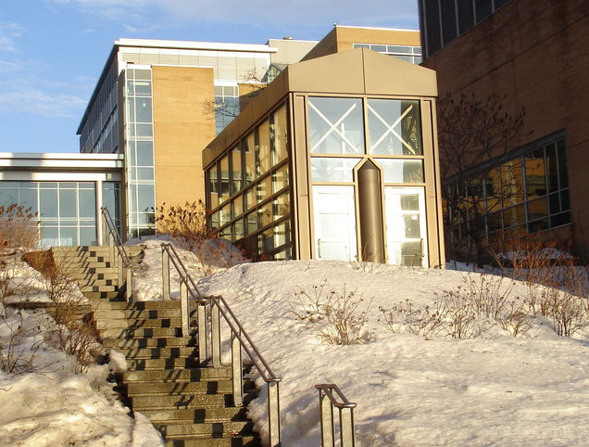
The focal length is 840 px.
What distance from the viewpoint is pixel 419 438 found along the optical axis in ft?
28.4

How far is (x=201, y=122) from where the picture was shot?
5347 cm

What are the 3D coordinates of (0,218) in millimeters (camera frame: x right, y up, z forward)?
(-7181, 132, 20300)

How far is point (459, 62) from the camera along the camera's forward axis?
114 feet

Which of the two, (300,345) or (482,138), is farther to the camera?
(482,138)

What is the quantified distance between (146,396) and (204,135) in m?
43.1

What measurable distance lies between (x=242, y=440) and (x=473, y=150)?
24071 mm

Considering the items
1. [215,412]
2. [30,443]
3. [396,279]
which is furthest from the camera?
[396,279]

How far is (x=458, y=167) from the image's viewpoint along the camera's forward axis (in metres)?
29.9

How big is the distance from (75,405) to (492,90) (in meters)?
25.6

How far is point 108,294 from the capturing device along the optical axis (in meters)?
16.3

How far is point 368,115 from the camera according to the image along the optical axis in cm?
2101

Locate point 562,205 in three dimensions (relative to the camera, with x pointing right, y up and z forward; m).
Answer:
(9.06, 0.59, 29.15)

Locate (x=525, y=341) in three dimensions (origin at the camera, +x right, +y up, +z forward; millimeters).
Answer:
(3553, -1823, 13088)

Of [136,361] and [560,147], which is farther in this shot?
[560,147]

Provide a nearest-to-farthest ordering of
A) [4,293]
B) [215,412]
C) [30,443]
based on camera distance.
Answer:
[30,443] < [215,412] < [4,293]

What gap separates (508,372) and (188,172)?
42105 mm

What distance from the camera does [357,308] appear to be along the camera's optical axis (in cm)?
1436

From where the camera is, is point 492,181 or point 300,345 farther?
point 492,181

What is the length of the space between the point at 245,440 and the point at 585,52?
2181cm

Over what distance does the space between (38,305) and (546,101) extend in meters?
21.1

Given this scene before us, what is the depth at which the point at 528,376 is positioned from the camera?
11.2 m

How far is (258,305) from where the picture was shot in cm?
1468
